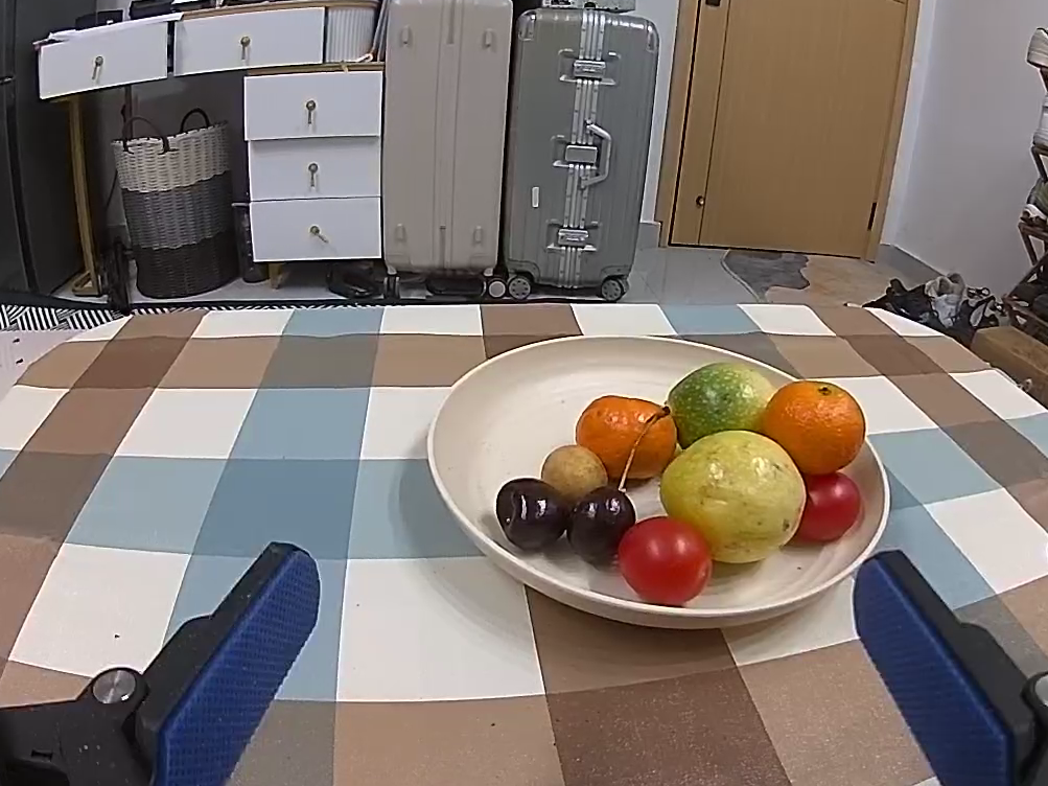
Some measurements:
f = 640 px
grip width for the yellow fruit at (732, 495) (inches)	2.4
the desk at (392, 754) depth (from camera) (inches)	7.4
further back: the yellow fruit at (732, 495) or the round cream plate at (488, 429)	round cream plate
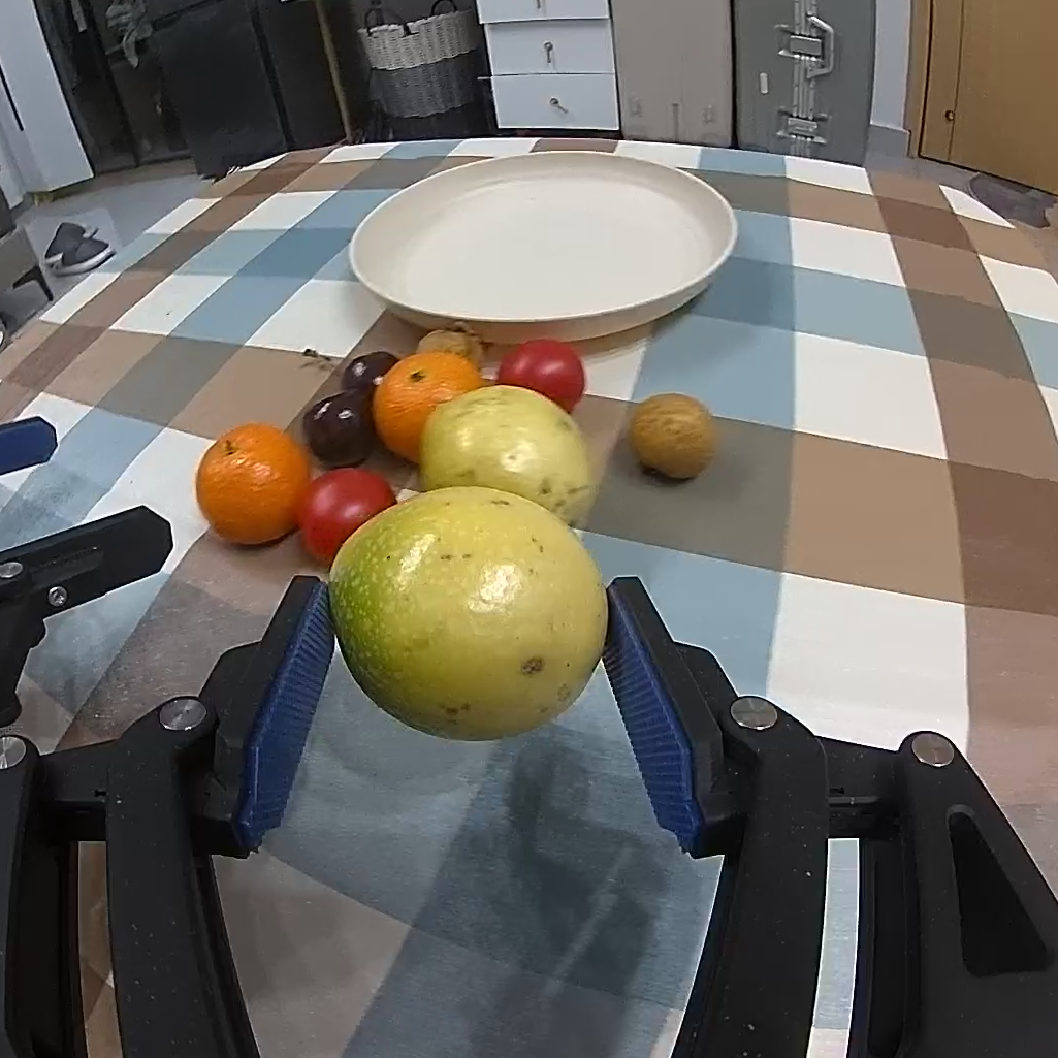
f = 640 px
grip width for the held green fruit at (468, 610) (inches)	1.9
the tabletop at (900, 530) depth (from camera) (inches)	7.5
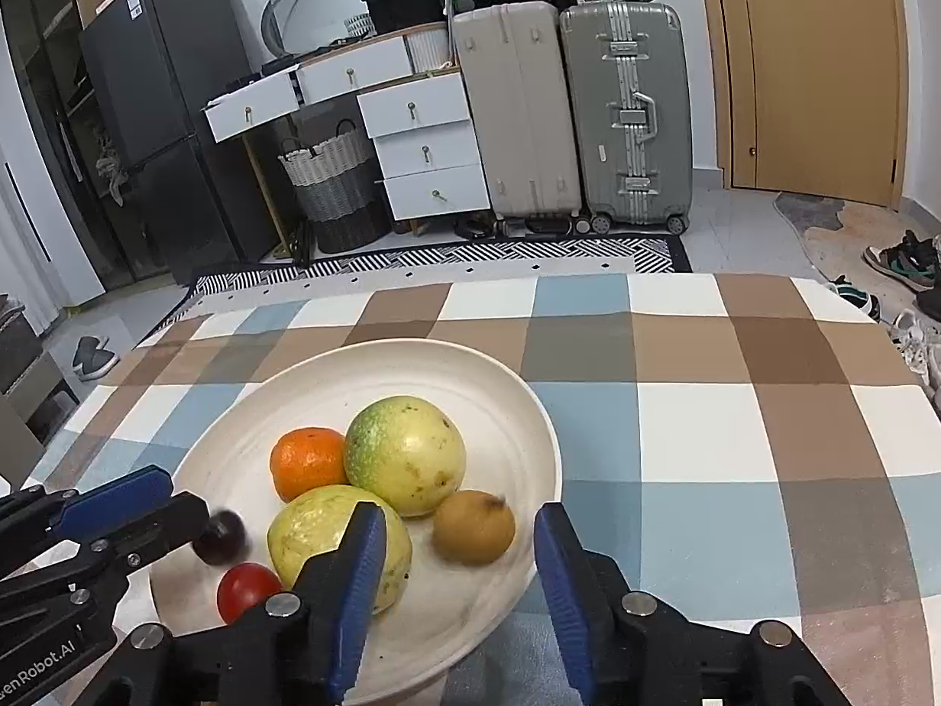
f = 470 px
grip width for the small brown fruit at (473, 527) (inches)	1.3
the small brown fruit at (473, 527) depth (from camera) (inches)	7.1
